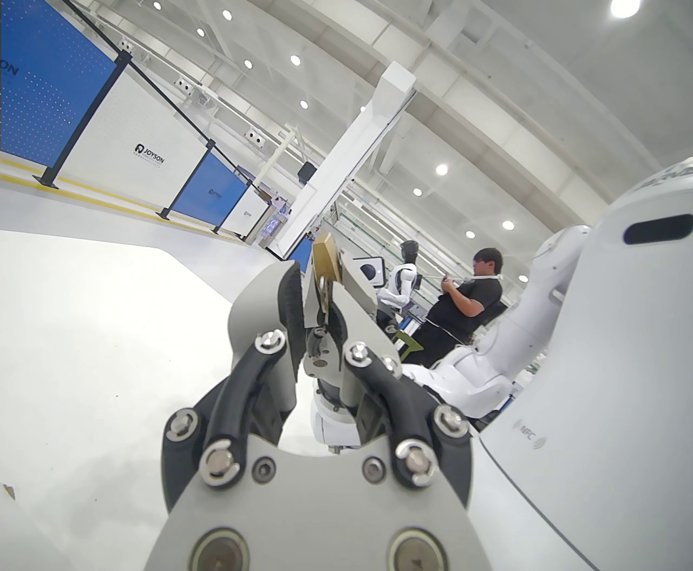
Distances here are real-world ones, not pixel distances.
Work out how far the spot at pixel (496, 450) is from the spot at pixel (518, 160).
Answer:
The distance is about 4.44 m.
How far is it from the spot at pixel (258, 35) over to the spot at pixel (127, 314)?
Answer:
Around 6.53 m.
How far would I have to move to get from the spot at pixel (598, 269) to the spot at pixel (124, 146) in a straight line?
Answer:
Just about 3.14 m.
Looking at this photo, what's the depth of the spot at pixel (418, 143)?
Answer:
4.68 m from the camera.
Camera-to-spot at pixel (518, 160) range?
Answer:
Maybe 3.41 m.
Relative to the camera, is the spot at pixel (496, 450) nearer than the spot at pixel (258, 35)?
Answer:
yes
